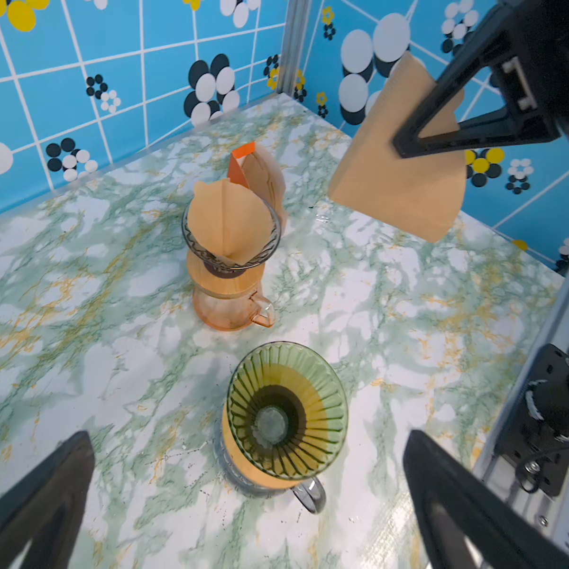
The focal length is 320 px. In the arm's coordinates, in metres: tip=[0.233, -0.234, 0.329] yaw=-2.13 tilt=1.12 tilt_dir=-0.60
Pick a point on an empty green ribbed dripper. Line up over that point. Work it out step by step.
Empty green ribbed dripper: at (287, 411)
Where the gripper would land: (217, 504)
Error right in the picture ≈ 0.063 m
Error up in the picture ≈ 0.065 m
Picture right, in the arm's axes = (cos(yaw), sin(yaw)) = (cos(-2.13), sin(-2.13)) = (-0.531, -0.848)
Picture up, in the arm's axes = (-sin(yaw), cos(yaw)) = (0.848, -0.531)
Move = error right × picture right + error up × picture up = 0.063 × (-0.531, -0.848) + 0.065 × (0.848, -0.531) = (0.022, -0.088) m
Goal = tip + move = (0.233, -0.234) + (0.022, -0.088) = (0.255, -0.322) m
Distance to move = √(0.022² + (-0.088)²) = 0.091 m
Lined up before the move (within 0.02 m)? 0.091 ≥ 0.02, so no
